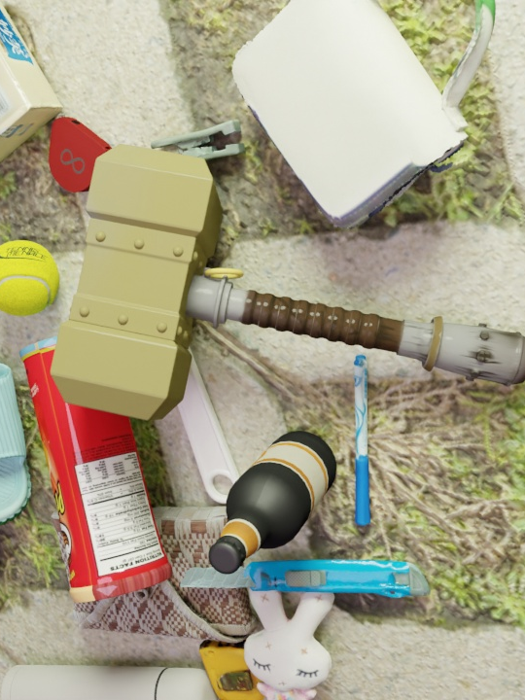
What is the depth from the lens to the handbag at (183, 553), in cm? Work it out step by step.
Opposite edges: (74, 610), (252, 610)
Physical size across the line of sight ≈ 16.2 cm
Size in the image = 252 - 74 = 178 px
Focal length ≈ 890 px
Distance = focal length * physical size / size in the image = 890 * 16.2 / 178 = 81.0 cm
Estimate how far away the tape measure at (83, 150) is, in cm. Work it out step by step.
Opposite edges: (72, 117), (72, 192)
Physical size across the line of sight ≈ 6.3 cm
Size in the image = 192 - 117 = 75 px
Distance = focal length * physical size / size in the image = 890 * 6.3 / 75 = 74.8 cm
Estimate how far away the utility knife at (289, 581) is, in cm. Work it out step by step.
Opposite edges: (181, 579), (426, 579)
Physical size across the line of sight ≈ 20.4 cm
Size in the image = 426 - 181 = 245 px
Distance = focal length * physical size / size in the image = 890 * 20.4 / 245 = 74.1 cm
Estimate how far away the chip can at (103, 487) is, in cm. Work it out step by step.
Opposite edges: (55, 338), (109, 598)
Physical size across the line of sight ≈ 22.4 cm
Size in the image = sqrt((109 - 55)^2 + (598 - 338)^2) = 266 px
Distance = focal length * physical size / size in the image = 890 * 22.4 / 266 = 74.9 cm
